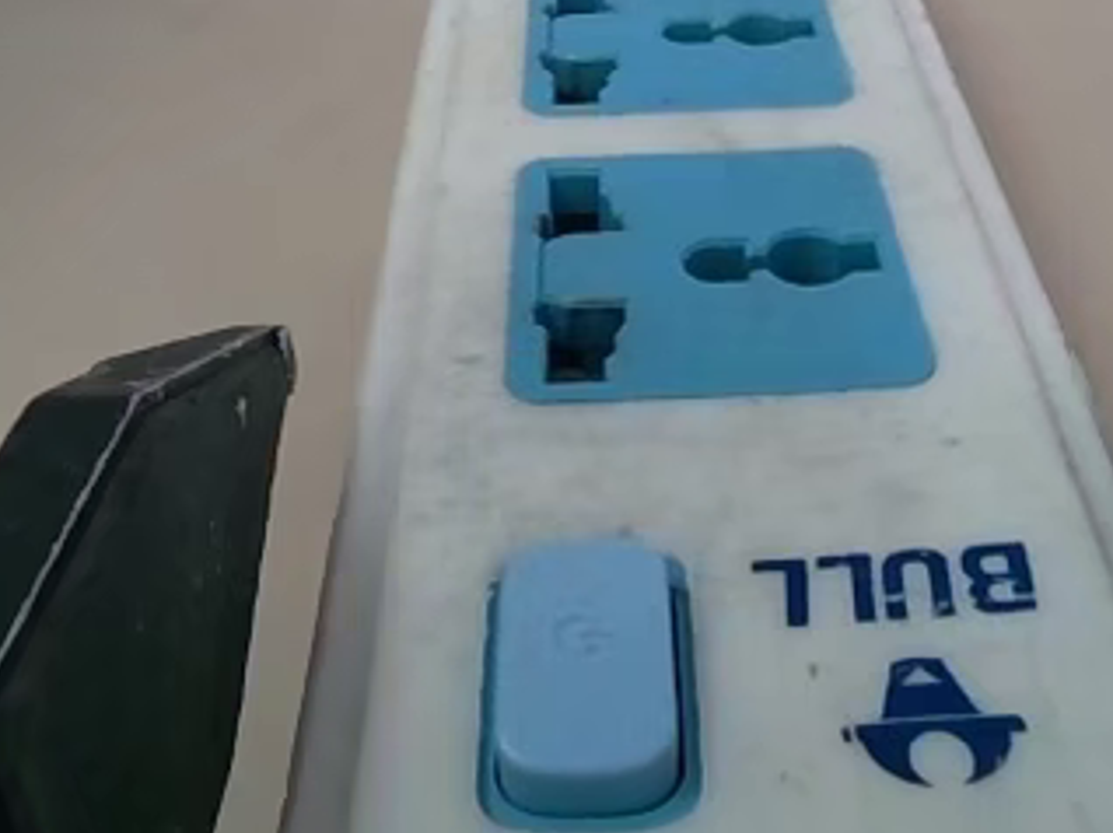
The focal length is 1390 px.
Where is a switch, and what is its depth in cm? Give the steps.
Location: (579, 687)
Edges: (581, 544), (590, 817)
Apparent span = sqrt((590 - 581)^2 + (817 - 544)^2) = 273 px
Actual span: about 1.7 cm
Depth = focal length * actual span / apparent span = 1390 * 1.7 / 273 = 8.7 cm
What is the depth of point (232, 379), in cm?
9.4
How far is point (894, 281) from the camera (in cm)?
11.3
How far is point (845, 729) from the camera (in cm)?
8.0
